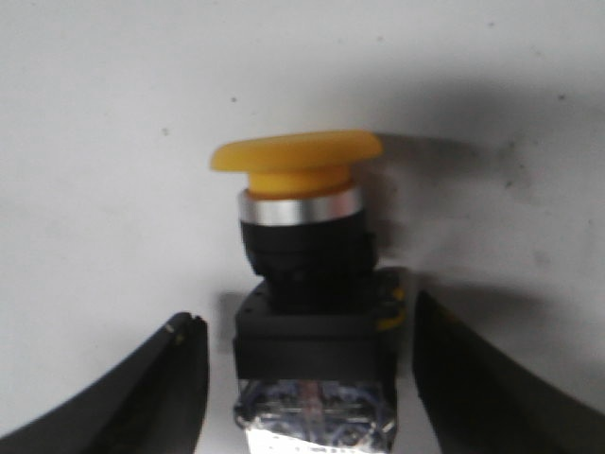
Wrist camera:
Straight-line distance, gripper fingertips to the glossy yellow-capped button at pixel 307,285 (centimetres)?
Approximately 2.6 cm.
